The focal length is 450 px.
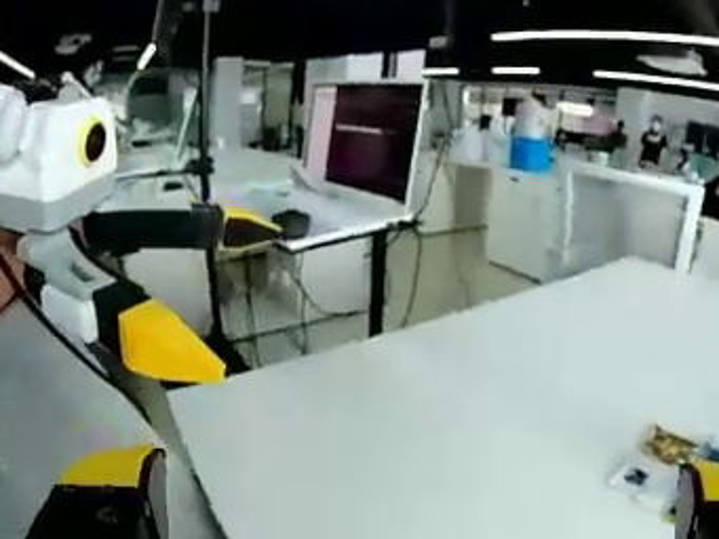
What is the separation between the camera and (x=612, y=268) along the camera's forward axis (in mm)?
972

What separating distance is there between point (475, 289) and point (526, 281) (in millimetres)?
410

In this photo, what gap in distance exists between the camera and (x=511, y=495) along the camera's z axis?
1.123ft

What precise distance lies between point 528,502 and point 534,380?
0.21 meters

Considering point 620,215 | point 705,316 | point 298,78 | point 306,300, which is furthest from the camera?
point 298,78

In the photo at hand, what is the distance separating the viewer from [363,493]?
0.35m

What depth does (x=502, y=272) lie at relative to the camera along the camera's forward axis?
3.06m

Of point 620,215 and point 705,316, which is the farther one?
point 620,215

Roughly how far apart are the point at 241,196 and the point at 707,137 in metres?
5.60

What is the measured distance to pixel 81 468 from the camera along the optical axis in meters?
0.09

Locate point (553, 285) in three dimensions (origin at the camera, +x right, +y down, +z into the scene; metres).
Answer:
(0.393, 0.034, 0.850)

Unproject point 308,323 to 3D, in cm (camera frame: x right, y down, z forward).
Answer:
(-25.5, 26.9, 222.5)

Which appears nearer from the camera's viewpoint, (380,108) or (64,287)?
(64,287)

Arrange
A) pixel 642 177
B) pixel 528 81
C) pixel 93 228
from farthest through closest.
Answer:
pixel 528 81, pixel 642 177, pixel 93 228

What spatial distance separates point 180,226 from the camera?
0.26 meters

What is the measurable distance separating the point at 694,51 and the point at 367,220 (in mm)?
6017

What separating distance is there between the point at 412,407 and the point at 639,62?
6441mm

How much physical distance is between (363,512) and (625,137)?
637.2 cm

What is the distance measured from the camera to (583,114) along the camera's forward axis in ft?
17.80

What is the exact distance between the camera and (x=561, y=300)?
2.525 feet

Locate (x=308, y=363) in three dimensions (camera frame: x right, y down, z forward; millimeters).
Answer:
(-66, 119, 560)

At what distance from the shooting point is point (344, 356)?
0.58m

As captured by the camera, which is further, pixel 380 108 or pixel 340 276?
pixel 340 276
